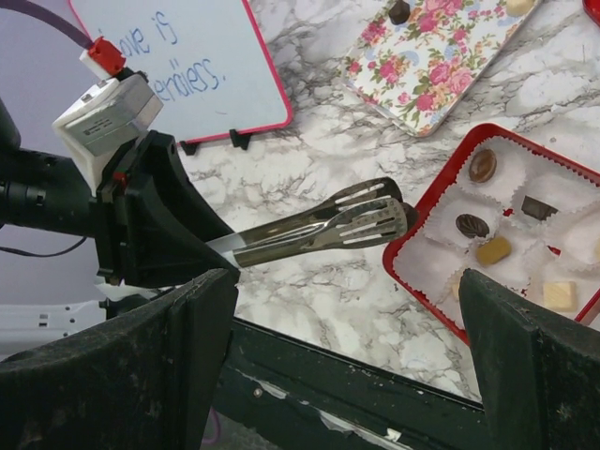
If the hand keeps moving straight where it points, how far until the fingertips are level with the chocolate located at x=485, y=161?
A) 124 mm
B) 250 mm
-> B)
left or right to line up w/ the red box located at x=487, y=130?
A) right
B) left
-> A)
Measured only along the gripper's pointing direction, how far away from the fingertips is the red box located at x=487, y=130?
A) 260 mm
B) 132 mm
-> A)
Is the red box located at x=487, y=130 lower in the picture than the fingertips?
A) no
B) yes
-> A)
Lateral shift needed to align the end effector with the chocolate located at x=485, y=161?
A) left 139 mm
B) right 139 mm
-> B)
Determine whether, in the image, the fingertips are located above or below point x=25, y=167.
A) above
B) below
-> B)
